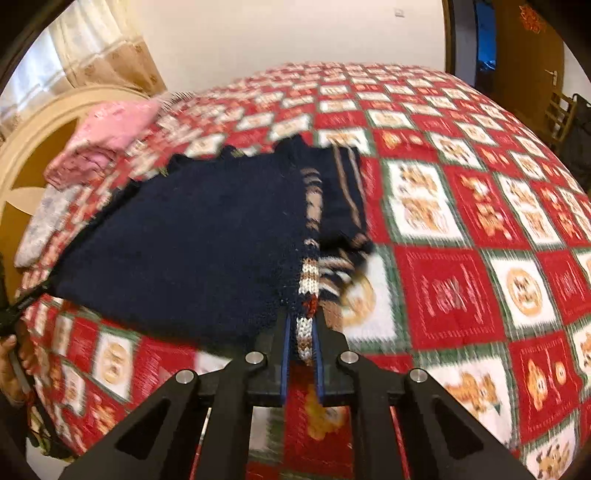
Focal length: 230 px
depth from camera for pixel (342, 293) Its depth is about 179 millimetres.
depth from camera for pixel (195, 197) Its depth is about 282 millimetres.
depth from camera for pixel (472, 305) Its depth is about 146 millimetres.
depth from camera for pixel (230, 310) Its depth is about 166 millimetres.
